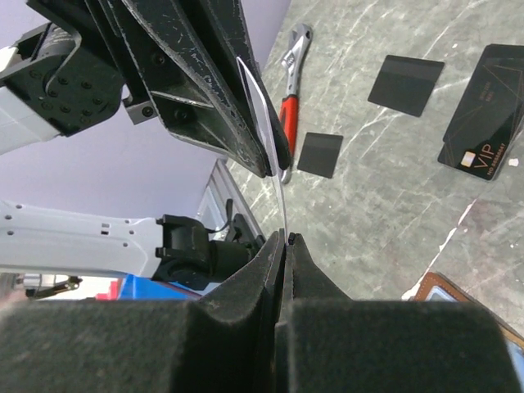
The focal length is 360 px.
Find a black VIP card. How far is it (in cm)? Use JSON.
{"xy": [496, 110], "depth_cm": 27.2}
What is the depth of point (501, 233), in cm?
25.4
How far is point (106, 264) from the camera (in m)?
0.417
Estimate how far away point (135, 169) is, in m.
0.703
